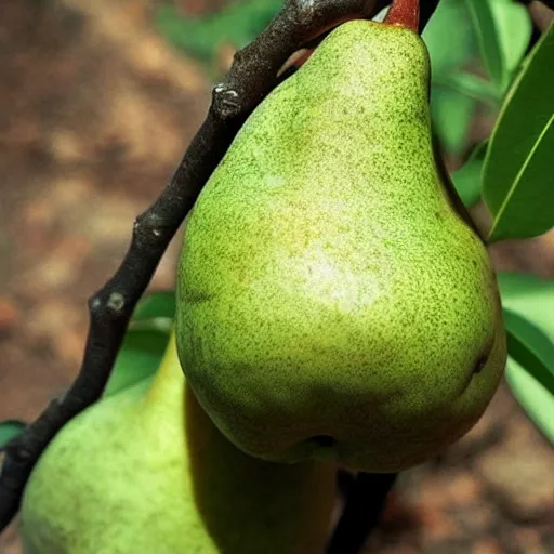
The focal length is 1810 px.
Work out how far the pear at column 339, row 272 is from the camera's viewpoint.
0.400 meters
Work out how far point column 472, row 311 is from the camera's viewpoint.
0.415 meters
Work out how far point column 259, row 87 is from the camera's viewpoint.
0.443 meters
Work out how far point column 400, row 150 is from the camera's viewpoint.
0.425 meters
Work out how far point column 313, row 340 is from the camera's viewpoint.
0.401 meters
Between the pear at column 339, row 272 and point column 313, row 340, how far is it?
0.016 meters
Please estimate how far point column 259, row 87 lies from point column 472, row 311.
0.078 meters
